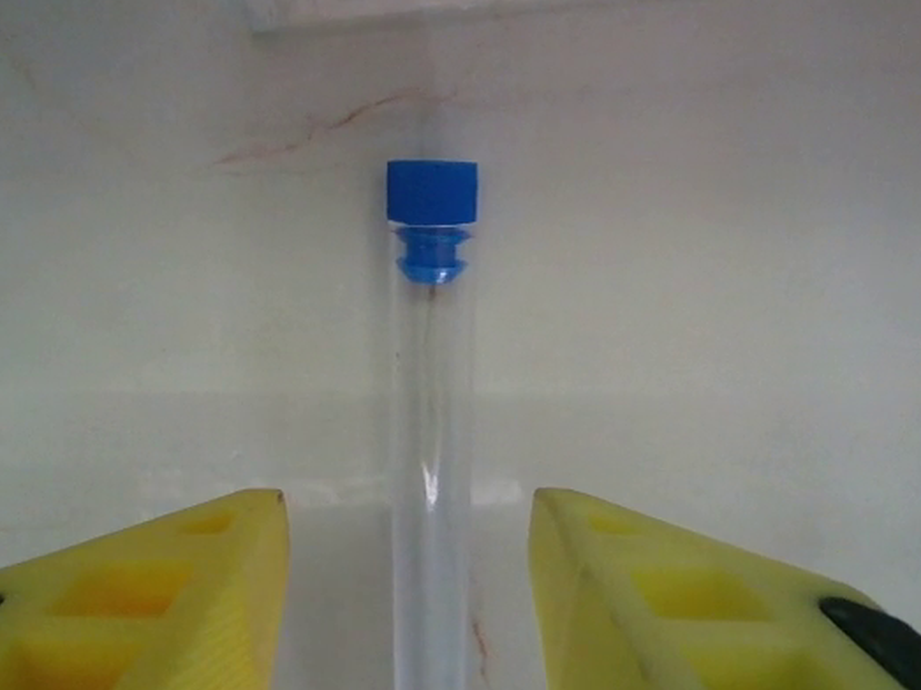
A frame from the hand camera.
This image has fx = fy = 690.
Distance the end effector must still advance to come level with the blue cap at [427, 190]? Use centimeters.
4.0 centimeters
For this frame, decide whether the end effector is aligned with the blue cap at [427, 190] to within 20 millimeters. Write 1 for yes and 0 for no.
0
